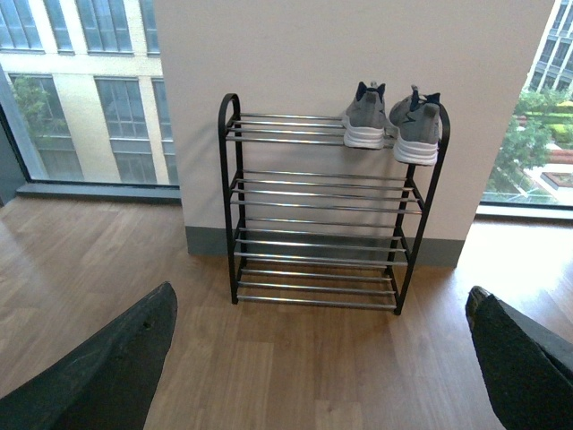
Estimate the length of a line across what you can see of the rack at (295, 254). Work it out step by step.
True size ≈ 48.2 cm
Edges: (224, 199), (429, 210)
Apparent size = √((429 − 224)² + (210 − 199)²) = 205 px
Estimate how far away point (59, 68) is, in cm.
129.5
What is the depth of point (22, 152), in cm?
149.3
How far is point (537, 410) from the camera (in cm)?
7.5
